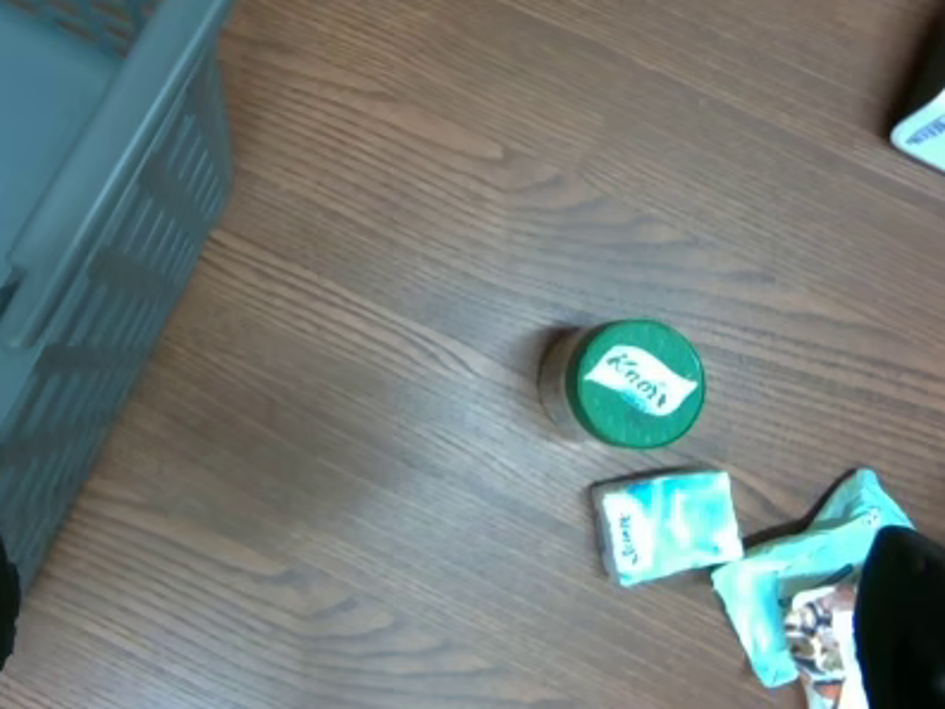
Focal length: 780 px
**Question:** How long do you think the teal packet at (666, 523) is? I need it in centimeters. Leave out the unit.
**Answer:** 7.7

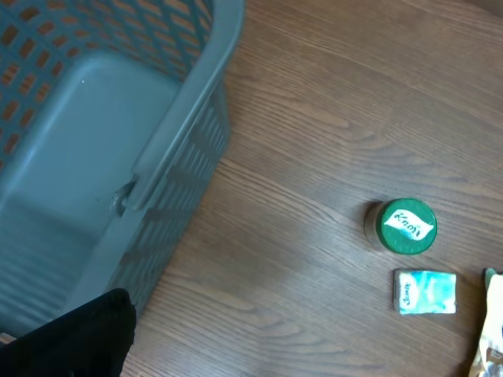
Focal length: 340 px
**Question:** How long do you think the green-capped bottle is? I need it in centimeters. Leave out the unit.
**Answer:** 8.9

